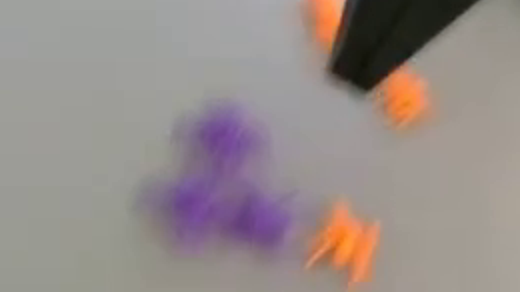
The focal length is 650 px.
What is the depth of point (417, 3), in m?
0.14
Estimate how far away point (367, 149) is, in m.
0.27
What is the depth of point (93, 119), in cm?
21.0
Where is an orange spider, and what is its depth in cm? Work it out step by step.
Position in the image: (345, 239)
Opposite edges: (320, 231), (372, 257)
Apparent size = √((372 − 320)² + (257 − 231)²) = 58 px
Real size ≈ 2.2 cm
Distance from the camera = focal length × real size / apparent size = 650 × 2.2 / 58 = 24.7 cm
